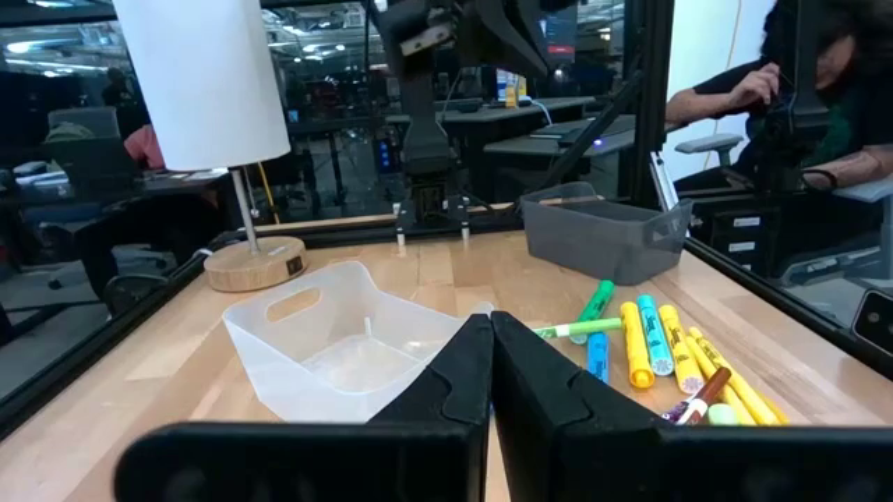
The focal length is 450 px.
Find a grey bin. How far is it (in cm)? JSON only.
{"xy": [616, 241], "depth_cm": 53.3}
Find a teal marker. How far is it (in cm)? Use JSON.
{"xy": [659, 349], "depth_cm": 39.1}
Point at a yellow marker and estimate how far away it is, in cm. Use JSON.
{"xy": [689, 378], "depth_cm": 36.1}
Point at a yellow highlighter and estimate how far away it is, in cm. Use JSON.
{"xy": [761, 413], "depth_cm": 31.6}
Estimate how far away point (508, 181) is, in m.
1.216
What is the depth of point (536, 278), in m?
0.589
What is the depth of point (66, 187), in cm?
190.3
